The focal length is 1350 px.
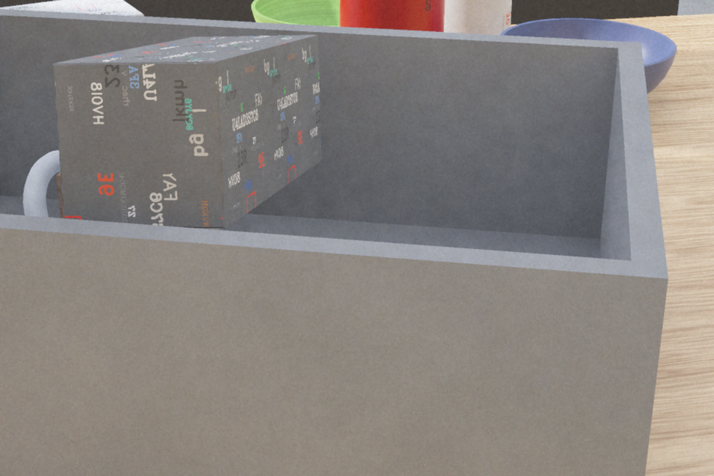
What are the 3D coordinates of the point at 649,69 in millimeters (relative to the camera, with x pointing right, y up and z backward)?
(211, 121, -974)

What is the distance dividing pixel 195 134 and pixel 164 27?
26.0 centimetres

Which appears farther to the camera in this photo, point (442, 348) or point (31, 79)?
point (31, 79)

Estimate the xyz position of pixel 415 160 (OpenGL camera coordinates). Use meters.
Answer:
(0.034, 0.046, -0.798)

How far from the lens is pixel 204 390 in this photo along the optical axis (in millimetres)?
544

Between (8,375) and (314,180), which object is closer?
(8,375)

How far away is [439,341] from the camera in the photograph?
518mm

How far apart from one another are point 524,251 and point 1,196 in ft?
1.078

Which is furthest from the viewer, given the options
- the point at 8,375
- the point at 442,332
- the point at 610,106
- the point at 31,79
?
the point at 31,79

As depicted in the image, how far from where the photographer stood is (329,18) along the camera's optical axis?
46.03 inches

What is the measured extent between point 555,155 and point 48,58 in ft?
1.002

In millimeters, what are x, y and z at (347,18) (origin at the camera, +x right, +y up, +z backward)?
(-7, 156, -963)

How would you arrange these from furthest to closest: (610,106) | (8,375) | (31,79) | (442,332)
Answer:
(31,79)
(610,106)
(8,375)
(442,332)

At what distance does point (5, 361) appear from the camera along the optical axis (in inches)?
21.78

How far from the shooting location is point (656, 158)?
0.932 metres

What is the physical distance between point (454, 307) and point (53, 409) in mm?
175

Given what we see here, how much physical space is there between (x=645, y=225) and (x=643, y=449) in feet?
0.287

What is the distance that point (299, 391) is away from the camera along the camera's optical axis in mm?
537

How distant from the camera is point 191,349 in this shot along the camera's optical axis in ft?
1.761

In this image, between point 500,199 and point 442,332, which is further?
point 500,199

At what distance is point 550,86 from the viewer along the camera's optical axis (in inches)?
30.18

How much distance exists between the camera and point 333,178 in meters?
0.811

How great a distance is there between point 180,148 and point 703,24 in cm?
80.5
